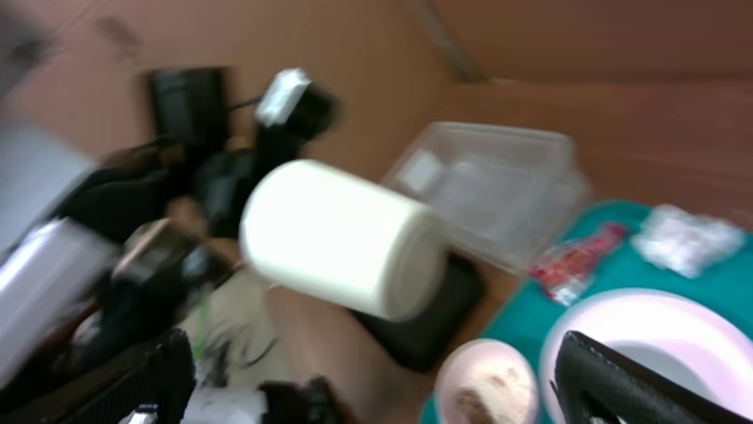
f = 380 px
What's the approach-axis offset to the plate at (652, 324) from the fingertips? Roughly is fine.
24 centimeters.
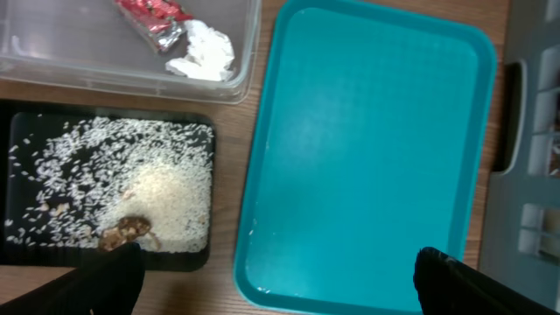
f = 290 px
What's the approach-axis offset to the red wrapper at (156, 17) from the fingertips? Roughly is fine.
30 centimeters.
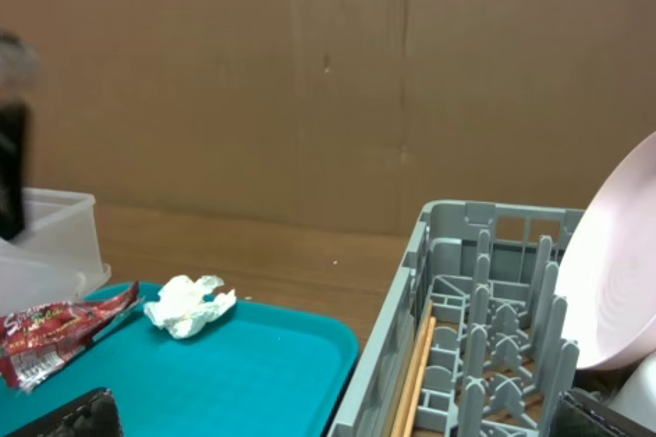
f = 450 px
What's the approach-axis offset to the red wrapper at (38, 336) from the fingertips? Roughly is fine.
24 centimeters.
